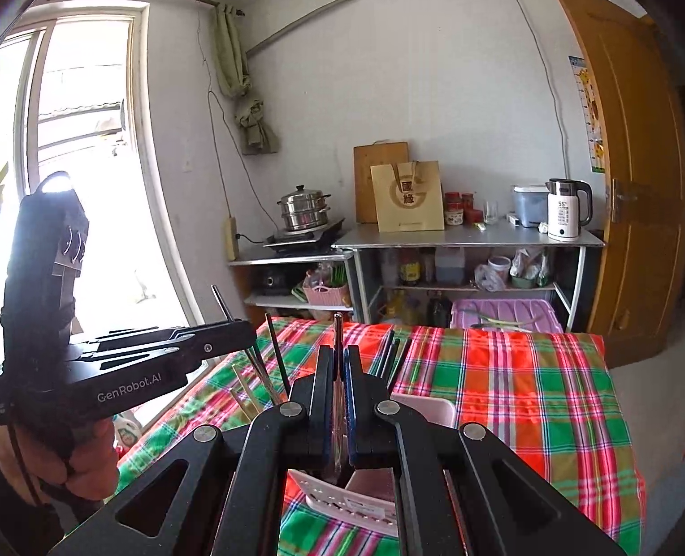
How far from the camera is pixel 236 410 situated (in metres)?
0.41

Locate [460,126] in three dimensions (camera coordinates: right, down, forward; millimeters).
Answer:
(612, -785, 1182)

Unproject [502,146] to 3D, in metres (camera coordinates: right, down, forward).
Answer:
(0.825, -0.680, 1.132)

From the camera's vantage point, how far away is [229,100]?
1312mm

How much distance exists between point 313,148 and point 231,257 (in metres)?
0.80

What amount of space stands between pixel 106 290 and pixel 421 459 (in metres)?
3.03

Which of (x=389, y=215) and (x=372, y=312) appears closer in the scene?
(x=389, y=215)

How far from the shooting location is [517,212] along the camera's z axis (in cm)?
113.3

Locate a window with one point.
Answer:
[68,164]

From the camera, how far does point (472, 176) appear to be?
1260 millimetres

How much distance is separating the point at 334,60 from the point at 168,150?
1.05 metres

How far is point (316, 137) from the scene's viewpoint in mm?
1485

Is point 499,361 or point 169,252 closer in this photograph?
point 499,361

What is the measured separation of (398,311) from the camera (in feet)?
4.85

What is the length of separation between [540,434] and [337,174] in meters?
1.54

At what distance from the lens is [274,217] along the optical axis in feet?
5.72

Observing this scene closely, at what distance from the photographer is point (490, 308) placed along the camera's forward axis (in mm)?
1219

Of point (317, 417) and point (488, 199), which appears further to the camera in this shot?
point (488, 199)
